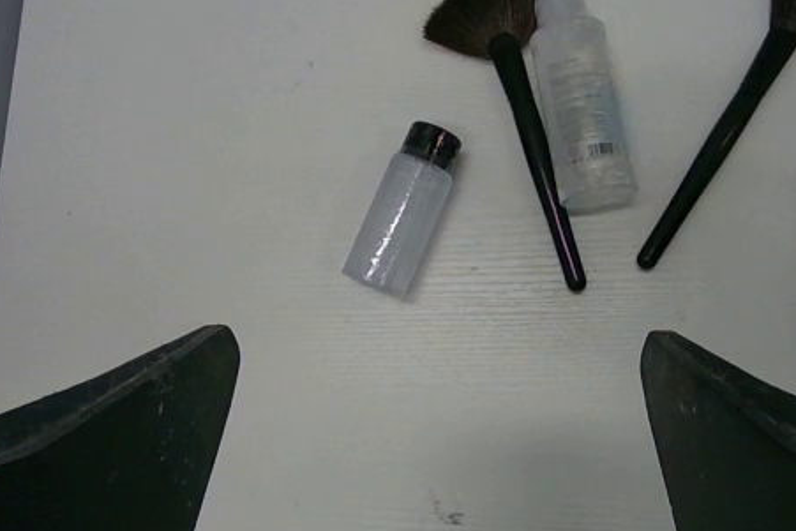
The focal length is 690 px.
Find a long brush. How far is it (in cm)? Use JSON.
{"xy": [731, 126], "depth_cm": 36.0}
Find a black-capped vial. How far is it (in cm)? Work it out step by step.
Position in the image: (401, 207)
Opposite edges: (373, 287), (442, 127)
Size in the image = sqrt((442 - 373)^2 + (287 - 127)^2) = 174 px
Physical size ≈ 9.0 cm
Distance from the camera = focal length * physical size / size in the image = 690 * 9.0 / 174 = 35.7 cm
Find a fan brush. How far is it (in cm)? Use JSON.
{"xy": [512, 90], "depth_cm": 37.9}
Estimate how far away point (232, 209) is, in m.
0.39
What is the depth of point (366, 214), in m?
0.38
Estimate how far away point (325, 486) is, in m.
0.36
